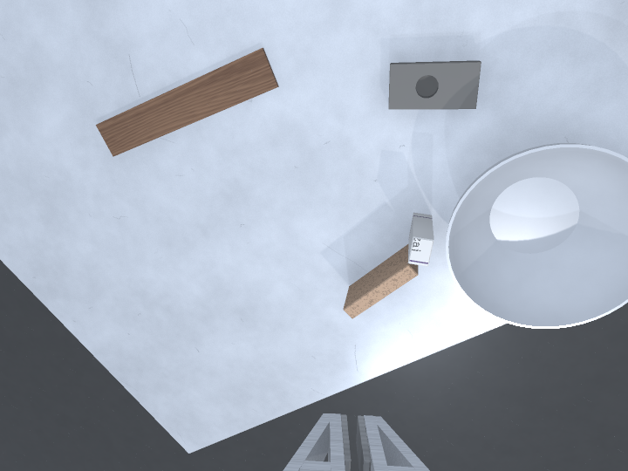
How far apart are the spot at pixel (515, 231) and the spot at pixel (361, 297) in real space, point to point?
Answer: 0.141 meters
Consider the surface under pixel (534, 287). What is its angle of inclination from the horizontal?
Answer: 49°
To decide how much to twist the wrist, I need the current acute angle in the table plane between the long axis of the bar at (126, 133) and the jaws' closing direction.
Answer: 24°
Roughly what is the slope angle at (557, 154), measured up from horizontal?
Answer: 53°
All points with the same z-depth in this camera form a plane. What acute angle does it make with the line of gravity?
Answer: 63°
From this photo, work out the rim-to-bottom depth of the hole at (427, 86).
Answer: 0.010 meters
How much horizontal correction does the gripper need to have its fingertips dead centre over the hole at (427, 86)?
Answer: 0.065 meters
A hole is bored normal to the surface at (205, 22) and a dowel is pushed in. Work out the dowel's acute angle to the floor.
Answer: 90°
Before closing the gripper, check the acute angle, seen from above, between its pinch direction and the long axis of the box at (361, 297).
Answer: 46°
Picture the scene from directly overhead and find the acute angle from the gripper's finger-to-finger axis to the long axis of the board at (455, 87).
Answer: 4°
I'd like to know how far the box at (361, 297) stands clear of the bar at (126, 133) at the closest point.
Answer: 0.176 meters
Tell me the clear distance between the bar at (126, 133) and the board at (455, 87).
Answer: 0.090 meters
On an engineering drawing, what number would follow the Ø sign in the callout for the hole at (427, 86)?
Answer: 0.016 meters
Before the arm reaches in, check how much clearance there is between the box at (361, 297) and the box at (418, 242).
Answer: 0.006 meters
